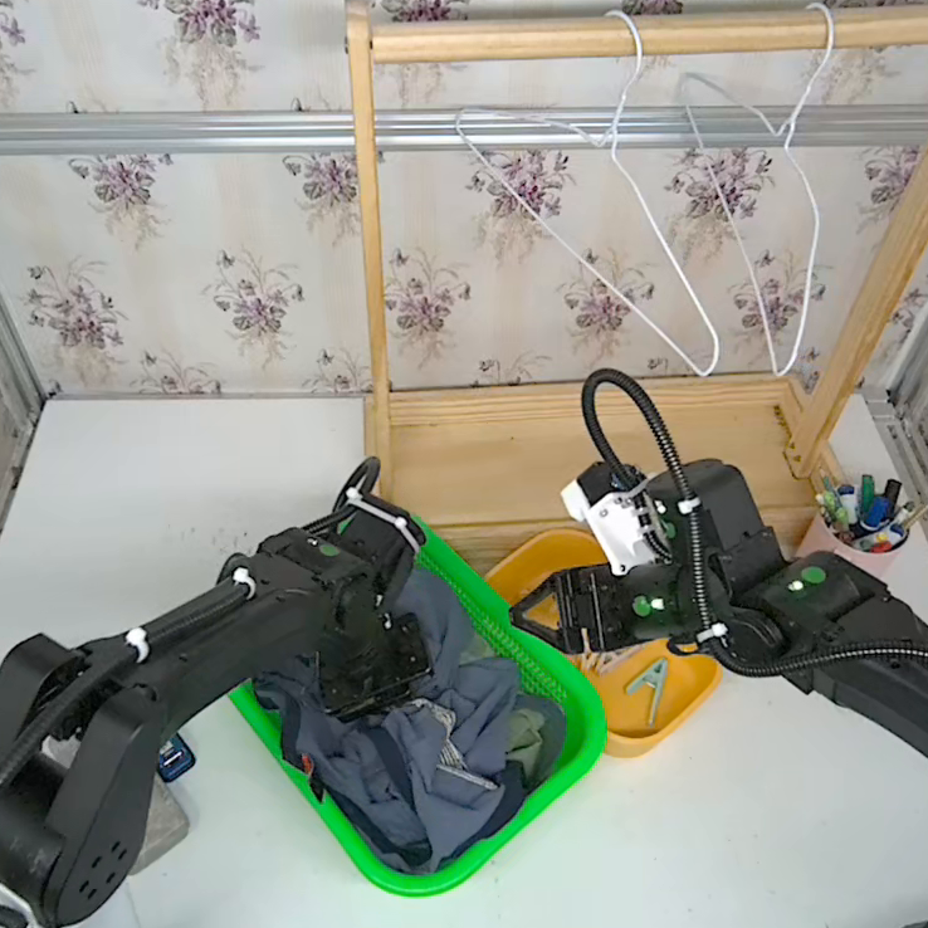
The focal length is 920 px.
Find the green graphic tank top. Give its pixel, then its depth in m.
(538, 723), 0.880 m
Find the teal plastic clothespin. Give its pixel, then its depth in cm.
(653, 677), 95.4 cm
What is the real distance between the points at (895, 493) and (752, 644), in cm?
48.8
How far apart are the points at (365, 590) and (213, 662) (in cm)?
15.9
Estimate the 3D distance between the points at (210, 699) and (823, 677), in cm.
37.0
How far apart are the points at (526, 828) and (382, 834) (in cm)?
12.7
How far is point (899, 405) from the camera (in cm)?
127.2
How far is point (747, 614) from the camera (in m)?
0.591
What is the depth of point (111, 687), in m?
0.492
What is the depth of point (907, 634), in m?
0.543
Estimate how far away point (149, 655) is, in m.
0.509
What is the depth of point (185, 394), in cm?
126.4
